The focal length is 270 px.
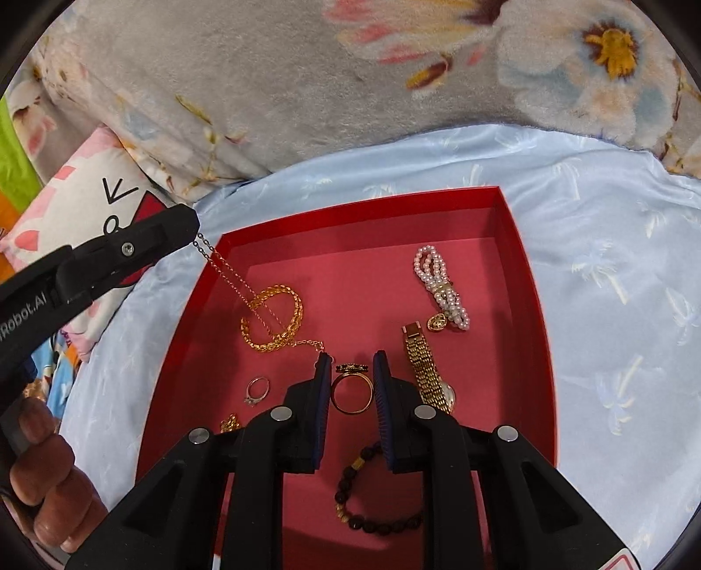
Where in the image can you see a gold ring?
(352, 390)

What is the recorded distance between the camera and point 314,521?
0.398ft

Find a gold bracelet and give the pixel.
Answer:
[274, 318]

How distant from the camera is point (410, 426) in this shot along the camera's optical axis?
76 millimetres

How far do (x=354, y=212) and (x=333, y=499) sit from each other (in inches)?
7.71

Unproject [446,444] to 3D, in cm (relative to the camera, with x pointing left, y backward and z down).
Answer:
(-2.6, -6.3, 4.1)

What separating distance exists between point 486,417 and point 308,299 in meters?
0.157

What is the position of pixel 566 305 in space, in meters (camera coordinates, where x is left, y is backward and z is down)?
(-0.144, -0.140, 0.007)

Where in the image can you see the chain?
(221,271)

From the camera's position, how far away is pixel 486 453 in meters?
0.064

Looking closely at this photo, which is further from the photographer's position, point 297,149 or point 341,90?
point 297,149

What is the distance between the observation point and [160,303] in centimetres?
30.5

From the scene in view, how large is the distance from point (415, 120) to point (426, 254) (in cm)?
16.7

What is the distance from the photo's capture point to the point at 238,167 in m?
0.358

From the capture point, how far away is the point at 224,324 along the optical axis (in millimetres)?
230

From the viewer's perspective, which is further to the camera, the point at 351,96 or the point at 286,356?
the point at 351,96

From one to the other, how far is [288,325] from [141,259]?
5.40 inches

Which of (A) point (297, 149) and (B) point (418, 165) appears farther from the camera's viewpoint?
(A) point (297, 149)

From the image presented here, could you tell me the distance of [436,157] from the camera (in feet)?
0.771

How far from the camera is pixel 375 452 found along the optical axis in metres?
0.136
